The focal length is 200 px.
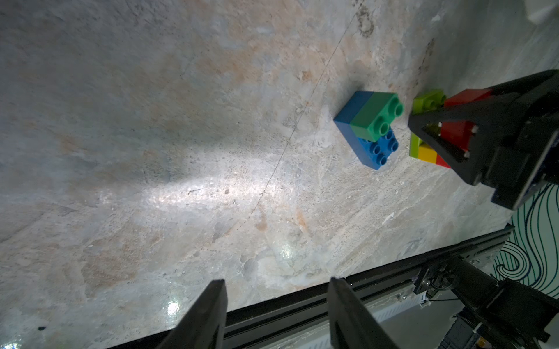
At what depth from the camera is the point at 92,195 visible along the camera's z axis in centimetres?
11.8

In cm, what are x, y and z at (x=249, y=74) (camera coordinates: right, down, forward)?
(-1.7, -6.4, 12.9)

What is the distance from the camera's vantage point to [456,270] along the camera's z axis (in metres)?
0.381

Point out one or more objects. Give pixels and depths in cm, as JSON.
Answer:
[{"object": "table", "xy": [196, 187], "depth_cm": 14.2}]

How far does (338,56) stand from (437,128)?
0.471 feet

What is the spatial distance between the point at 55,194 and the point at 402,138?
0.941ft

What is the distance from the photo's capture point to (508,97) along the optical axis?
0.144 metres

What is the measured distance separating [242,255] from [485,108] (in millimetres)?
229

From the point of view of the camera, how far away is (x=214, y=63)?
0.391ft

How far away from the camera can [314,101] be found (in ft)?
0.511

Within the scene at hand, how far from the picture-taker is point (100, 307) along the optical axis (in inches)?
5.70

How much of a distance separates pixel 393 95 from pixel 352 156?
0.062 meters

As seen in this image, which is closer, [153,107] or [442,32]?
[153,107]

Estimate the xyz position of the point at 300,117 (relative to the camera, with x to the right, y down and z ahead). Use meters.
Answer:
(0.020, -0.045, 0.156)

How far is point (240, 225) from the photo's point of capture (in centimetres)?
16.9

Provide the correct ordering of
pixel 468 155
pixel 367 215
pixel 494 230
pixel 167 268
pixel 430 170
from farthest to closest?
pixel 494 230
pixel 430 170
pixel 367 215
pixel 468 155
pixel 167 268

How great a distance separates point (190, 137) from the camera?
128 mm

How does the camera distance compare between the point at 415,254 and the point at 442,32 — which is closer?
the point at 442,32
